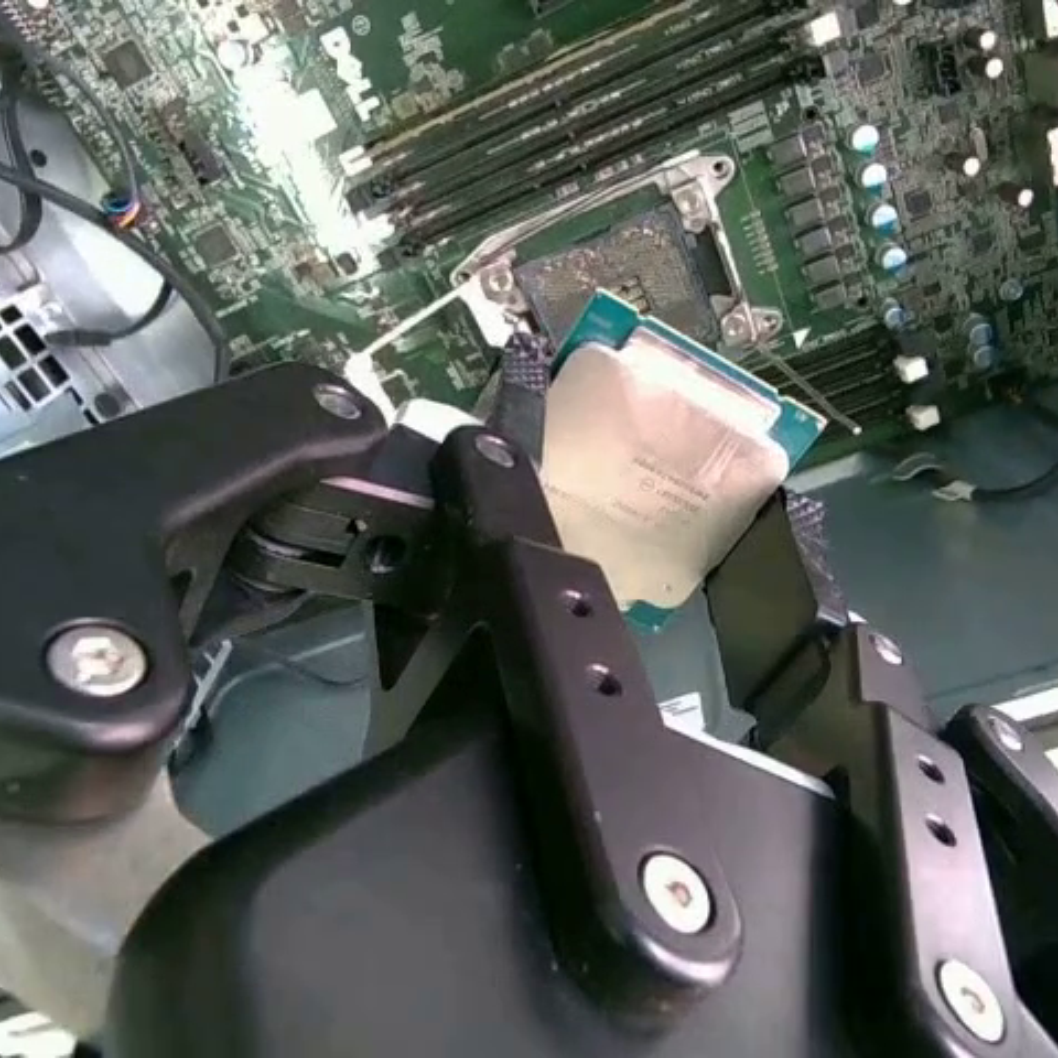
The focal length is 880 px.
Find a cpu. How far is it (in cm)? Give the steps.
Position in the image: (657, 468)
Opposite edges: (546, 402), (748, 524)
Span in pixels = √((748 − 546)² + (524 − 402)²) = 236 px
Actual span ≈ 3.9 cm
Distance from the camera = focal length × actual span / span in pixels = 880 × 3.9 / 236 = 14.5 cm
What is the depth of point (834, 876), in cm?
8.3
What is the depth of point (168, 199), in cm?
29.5
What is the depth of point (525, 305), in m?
0.309
